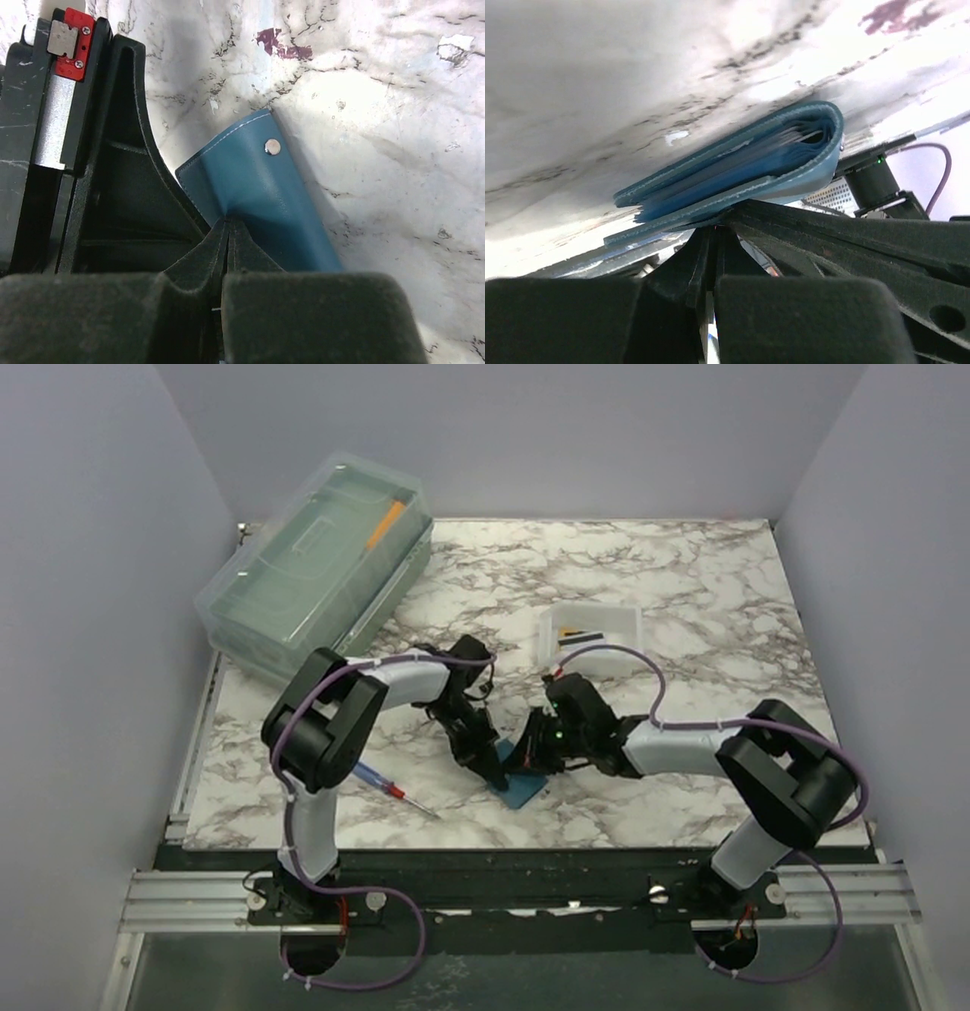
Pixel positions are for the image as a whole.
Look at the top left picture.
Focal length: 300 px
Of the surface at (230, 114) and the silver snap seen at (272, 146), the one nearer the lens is the silver snap seen at (272, 146).
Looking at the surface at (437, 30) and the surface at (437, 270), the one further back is the surface at (437, 270).
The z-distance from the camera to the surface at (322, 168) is 4.7in.
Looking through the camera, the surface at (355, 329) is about 1.2in away.
